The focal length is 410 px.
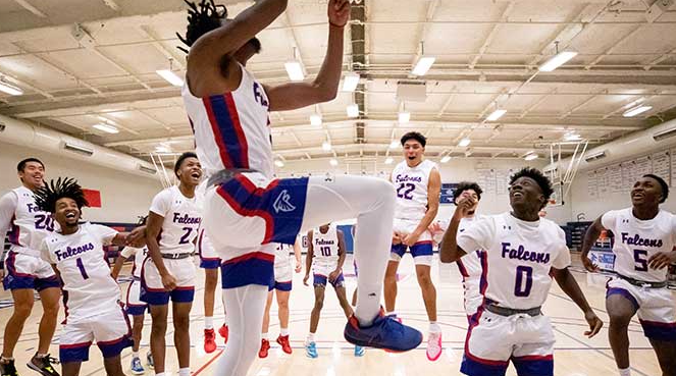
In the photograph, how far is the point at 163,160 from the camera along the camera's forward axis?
23656 millimetres

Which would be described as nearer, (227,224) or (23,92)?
(227,224)

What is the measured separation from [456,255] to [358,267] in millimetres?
1104

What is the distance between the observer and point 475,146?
861 inches

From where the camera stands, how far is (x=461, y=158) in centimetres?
2459

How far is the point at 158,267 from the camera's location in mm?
3560

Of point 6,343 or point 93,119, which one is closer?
point 6,343

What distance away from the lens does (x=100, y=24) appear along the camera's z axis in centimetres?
886

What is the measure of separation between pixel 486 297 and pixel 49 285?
186 inches

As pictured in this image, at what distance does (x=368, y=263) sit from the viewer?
1.78 m

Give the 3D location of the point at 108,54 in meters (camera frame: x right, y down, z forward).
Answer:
(-6.06, -3.50, 10.85)

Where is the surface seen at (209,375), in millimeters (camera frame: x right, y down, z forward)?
(-1497, 2188, 4591)

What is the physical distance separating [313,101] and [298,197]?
0.77m

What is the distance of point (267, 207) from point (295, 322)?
645cm

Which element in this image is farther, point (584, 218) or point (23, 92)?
point (584, 218)

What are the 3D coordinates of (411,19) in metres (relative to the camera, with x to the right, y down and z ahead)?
(1.75, -4.01, 10.07)

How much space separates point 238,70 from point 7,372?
447cm

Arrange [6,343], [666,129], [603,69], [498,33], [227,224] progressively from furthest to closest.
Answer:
[666,129] → [603,69] → [498,33] → [6,343] → [227,224]

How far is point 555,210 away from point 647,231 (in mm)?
23670

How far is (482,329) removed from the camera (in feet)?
8.15

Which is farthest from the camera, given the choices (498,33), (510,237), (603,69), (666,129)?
(666,129)

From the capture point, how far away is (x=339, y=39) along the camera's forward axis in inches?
83.8

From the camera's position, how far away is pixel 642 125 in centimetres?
1817
